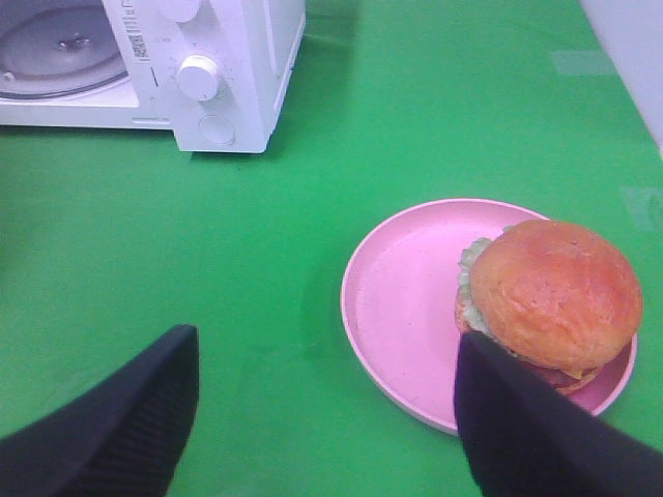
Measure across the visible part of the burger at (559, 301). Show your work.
Real span ≈ 11.6 cm
Endpoints: (469, 246), (628, 343)
Span in pixels = √((628 − 469)² + (343 − 246)²) = 186 px
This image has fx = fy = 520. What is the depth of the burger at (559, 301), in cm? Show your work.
Depth = focal length × real span ÷ span in pixels = 520 × 11.6 ÷ 186 = 32.4 cm
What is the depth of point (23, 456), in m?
0.065
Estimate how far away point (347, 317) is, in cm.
38.6
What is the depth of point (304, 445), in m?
0.345
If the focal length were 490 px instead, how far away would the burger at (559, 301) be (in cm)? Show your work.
Depth = focal length × real span ÷ span in pixels = 490 × 11.6 ÷ 186 = 30.6 cm
